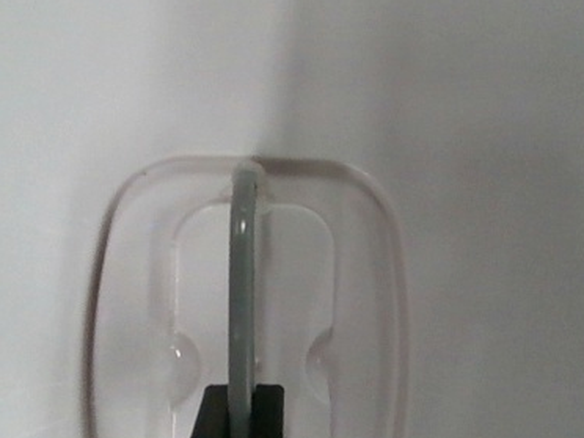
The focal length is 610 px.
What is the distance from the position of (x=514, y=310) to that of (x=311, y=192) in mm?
90

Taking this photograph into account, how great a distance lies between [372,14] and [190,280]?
11.8 centimetres

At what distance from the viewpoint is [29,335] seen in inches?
8.09

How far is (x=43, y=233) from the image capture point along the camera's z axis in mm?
208

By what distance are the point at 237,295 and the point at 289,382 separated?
0.07m

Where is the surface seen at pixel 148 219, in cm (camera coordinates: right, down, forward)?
(-5.1, 0.0, 21.5)

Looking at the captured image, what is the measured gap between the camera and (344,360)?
22.9 cm

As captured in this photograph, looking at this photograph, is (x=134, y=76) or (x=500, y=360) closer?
(x=134, y=76)

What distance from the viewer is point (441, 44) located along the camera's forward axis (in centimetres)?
22.8

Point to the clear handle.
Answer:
(245,281)

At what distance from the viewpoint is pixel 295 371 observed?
0.23 meters

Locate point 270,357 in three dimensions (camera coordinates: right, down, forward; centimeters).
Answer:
(-0.8, 5.0, 22.3)

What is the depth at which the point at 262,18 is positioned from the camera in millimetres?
219

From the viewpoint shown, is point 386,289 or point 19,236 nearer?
point 19,236

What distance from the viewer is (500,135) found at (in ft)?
0.76

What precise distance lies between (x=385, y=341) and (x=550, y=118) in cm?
10.6

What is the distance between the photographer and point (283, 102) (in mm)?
222
